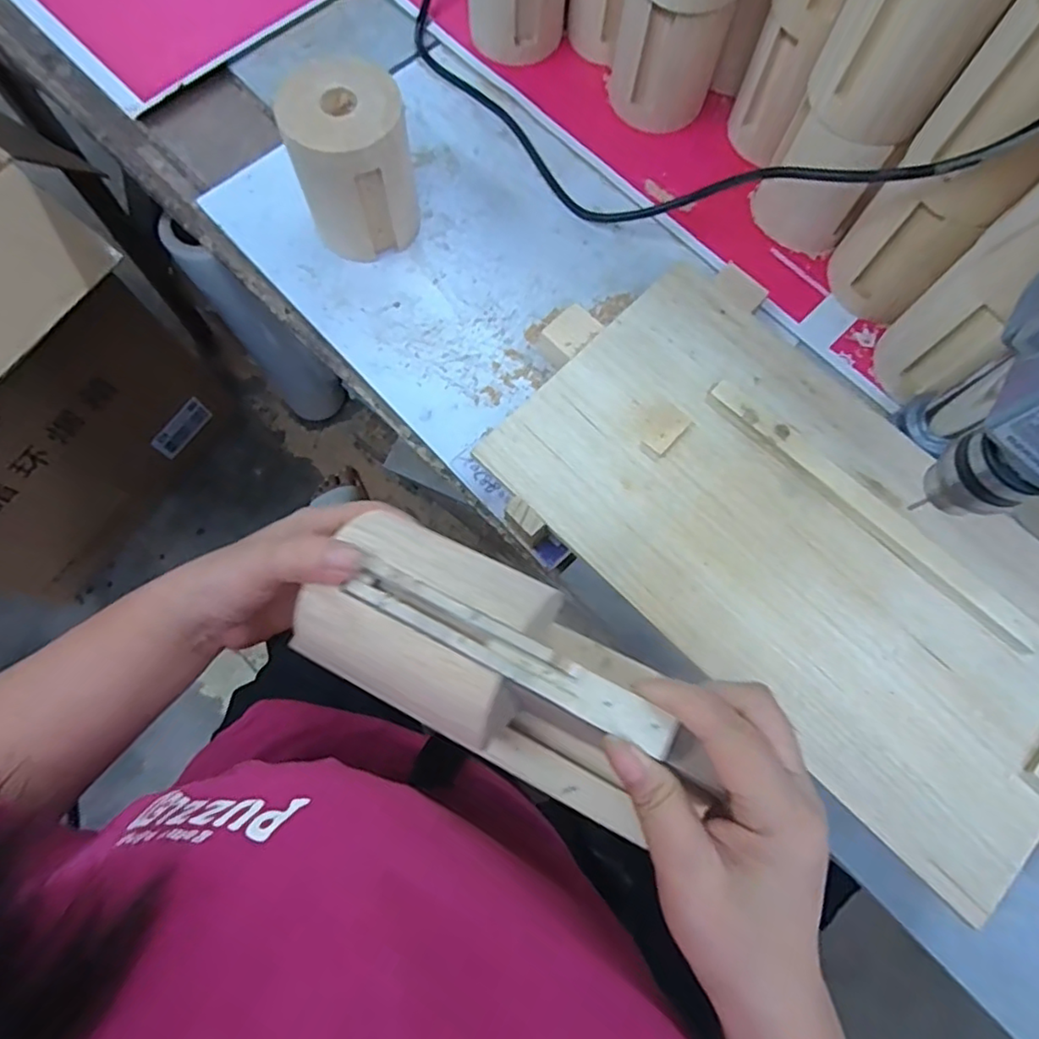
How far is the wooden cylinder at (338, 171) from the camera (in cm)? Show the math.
Edges: (320, 60), (392, 250)
True span ~ 14.3 cm
Apparent span = sqrt((392 - 320)**2 + (250 - 60)**2) = 203 px
Focal length ~ 620 px
Depth = focal length * true span / apparent span = 620 * 14.3 / 203 = 43.7 cm
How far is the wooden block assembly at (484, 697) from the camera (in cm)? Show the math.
Edges: (324, 587), (706, 802)
True span ~ 19.7 cm
Apparent span = sqrt((706 - 324)**2 + (802 - 587)**2) = 438 px
Depth = focal length * true span / apparent span = 620 * 19.7 / 438 = 27.9 cm
